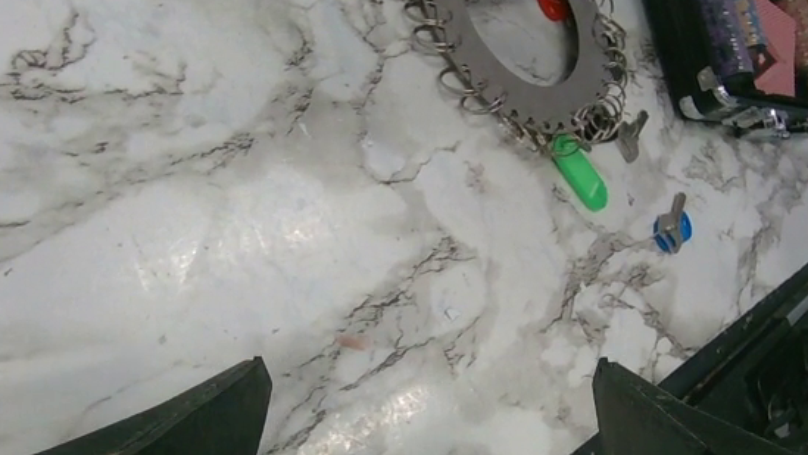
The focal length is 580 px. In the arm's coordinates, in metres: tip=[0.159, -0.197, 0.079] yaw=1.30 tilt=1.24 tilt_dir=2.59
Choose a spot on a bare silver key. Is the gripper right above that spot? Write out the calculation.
Bare silver key: at (629, 133)
Where the gripper would land: (310, 398)
Gap right in the picture ≈ 0.205 m
Gap up in the picture ≈ 0.181 m
Picture right, in the arm's axes = (cos(yaw), sin(yaw)) = (cos(1.30), sin(1.30)) = (0.267, 0.964)
Picture up, in the arm's axes = (-sin(yaw), cos(yaw)) = (-0.964, 0.267)
Move = gap right · picture right + gap up · picture up = 0.205 · (0.267, 0.964) + 0.181 · (-0.964, 0.267) = (-0.120, 0.246) m
Target = tip + move = (0.159, -0.197) + (-0.120, 0.246) = (0.039, 0.049) m
Length of the move = √((-0.120)² + 0.246²) = 0.274 m
Lined up (within 0.02 m)? 0.274 ≥ 0.02, so no
